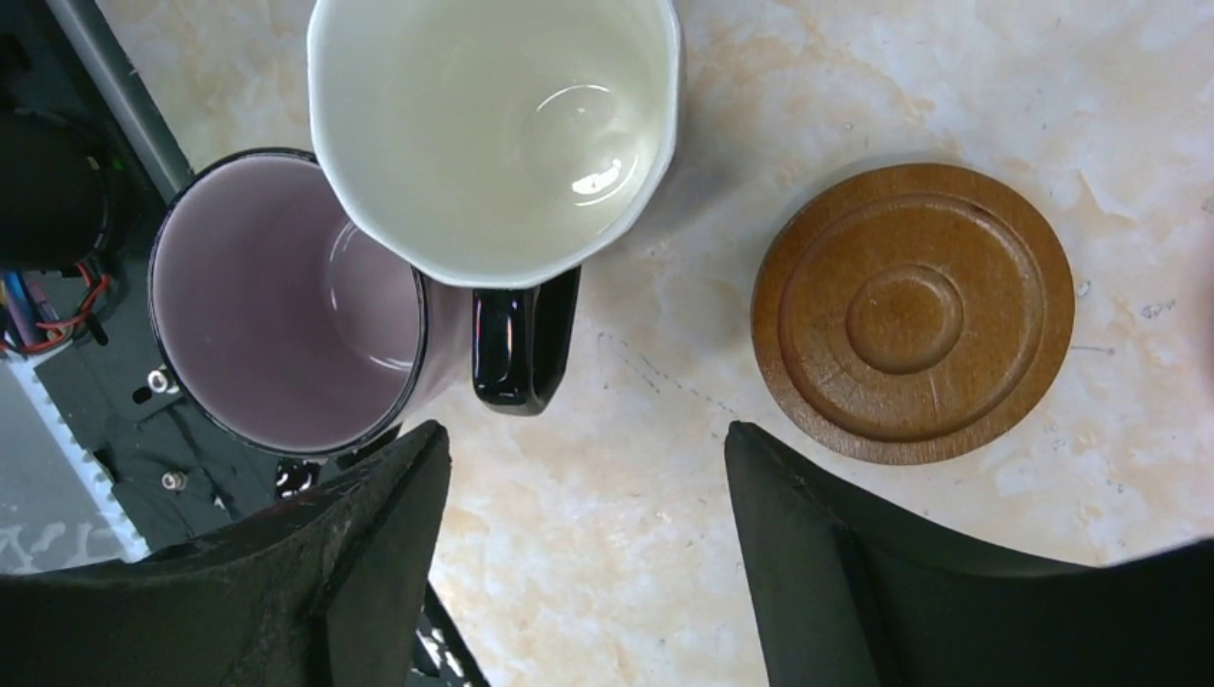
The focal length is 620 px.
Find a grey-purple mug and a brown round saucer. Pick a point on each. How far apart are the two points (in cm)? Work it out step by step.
Grey-purple mug: at (314, 337), depth ≈ 24.0 cm
Brown round saucer: at (912, 314), depth ≈ 22.5 cm
Offset in the image plane ≈ 22.6 cm
Depth offset = 24.0 - 22.5 = 1.5 cm
Distance = √(offset in the image plane² + depth offset²) = √(22.6² + 1.5²) = 22.6 cm
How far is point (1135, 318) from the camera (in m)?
0.22
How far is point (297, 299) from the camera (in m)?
0.23
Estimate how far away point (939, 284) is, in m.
0.22
